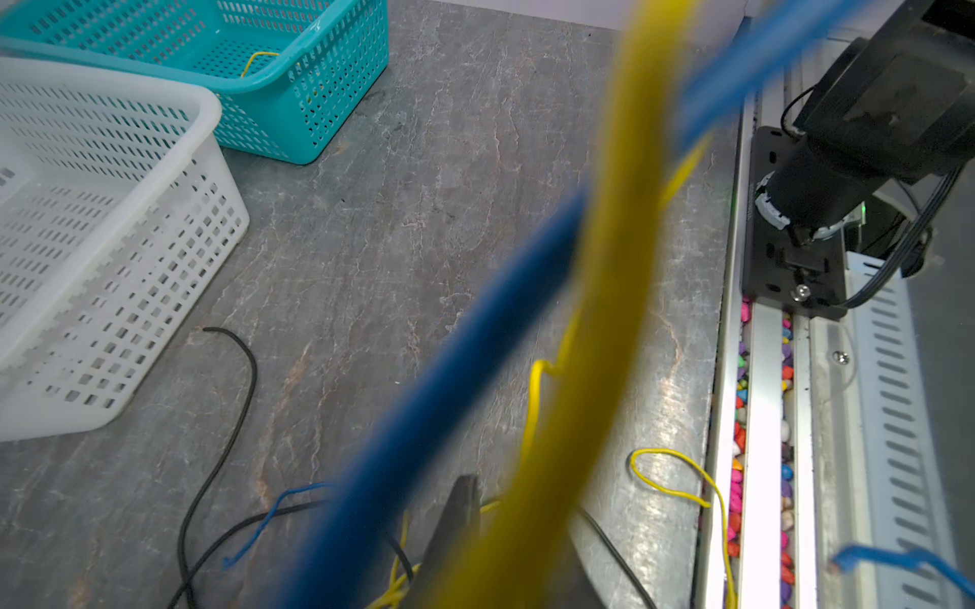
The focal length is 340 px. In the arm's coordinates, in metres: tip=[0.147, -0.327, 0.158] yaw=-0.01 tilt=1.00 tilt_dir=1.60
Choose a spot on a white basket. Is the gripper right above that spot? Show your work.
White basket: at (123, 214)
Where the gripper would land: (490, 498)
Error right in the picture ≈ -0.218 m
Error up in the picture ≈ 0.141 m
Picture right, in the arm's axes = (cos(yaw), sin(yaw)) = (cos(-0.01), sin(-0.01)) = (1.000, -0.010)
Picture up, in the arm's axes = (-sin(yaw), cos(yaw)) = (0.010, 1.000)
Move = error right × picture right + error up × picture up = -0.218 × (1.000, -0.010) + 0.141 × (0.010, 1.000) = (-0.217, 0.143) m
Target = tip + move = (0.147, -0.327) + (-0.217, 0.143) = (-0.070, -0.184) m
Length of the move = √((-0.217)² + 0.143²) = 0.260 m
Lined up (within 0.02 m)? 0.260 ≥ 0.02, so no
